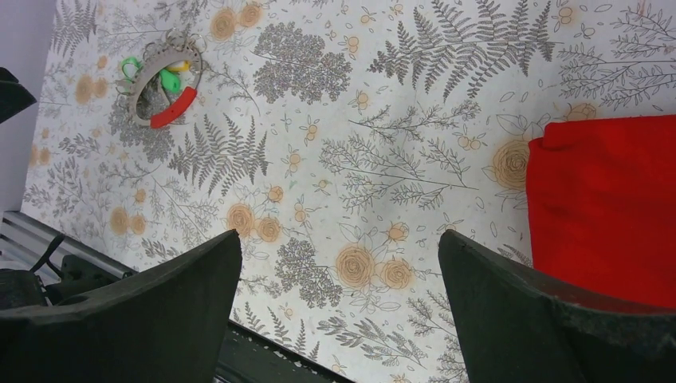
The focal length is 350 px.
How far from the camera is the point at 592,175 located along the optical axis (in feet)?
0.734

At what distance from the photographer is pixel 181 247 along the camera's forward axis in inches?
16.93

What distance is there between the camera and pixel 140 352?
7.6 cm

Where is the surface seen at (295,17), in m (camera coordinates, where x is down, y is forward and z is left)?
(-0.193, 0.373, 0.050)

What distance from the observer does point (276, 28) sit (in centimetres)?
38.3

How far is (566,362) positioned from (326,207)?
0.292m

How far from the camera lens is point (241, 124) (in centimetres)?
39.7

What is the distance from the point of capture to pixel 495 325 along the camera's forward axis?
95 mm

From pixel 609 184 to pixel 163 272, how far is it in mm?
258

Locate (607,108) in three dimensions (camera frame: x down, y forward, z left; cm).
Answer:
(-6.5, 25.7, -20.1)

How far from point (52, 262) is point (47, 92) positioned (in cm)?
28.1

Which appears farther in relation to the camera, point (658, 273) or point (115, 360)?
point (658, 273)

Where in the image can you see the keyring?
(174,108)

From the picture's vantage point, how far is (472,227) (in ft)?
0.963

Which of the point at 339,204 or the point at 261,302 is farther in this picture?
the point at 261,302

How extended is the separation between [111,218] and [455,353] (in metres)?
0.480

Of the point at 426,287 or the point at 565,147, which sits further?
the point at 426,287

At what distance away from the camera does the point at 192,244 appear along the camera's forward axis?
423 millimetres
